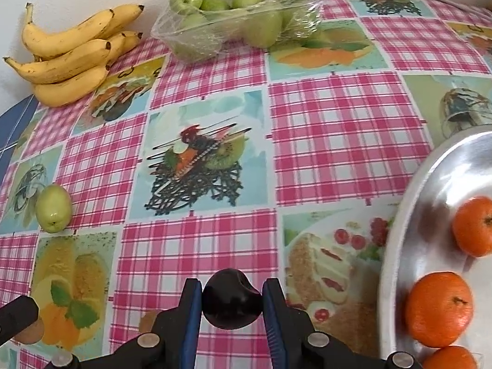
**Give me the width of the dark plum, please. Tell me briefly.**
2.5 centimetres

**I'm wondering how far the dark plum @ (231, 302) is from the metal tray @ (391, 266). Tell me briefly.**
Roughly 7.9 centimetres in a straight line.

